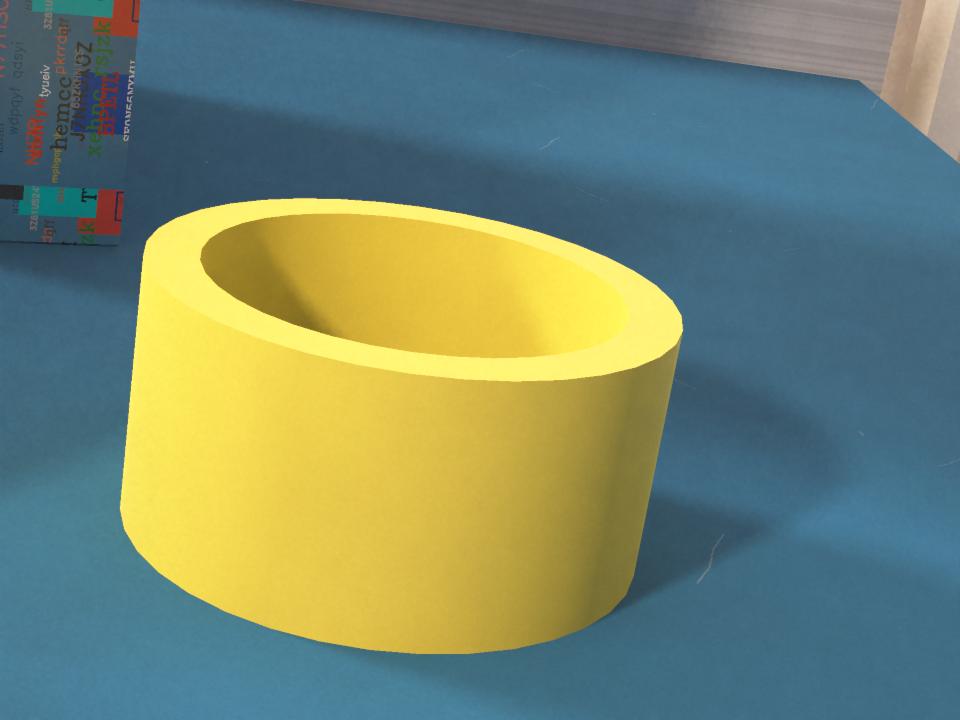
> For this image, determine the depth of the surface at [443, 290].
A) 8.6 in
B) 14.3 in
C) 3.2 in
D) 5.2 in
B
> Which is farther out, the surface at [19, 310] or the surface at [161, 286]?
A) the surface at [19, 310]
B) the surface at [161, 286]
A
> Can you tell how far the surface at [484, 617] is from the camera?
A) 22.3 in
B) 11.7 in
B
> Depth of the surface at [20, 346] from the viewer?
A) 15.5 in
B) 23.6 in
A
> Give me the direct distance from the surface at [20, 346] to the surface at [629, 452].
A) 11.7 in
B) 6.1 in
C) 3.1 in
B
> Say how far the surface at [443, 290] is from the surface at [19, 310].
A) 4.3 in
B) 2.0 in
A
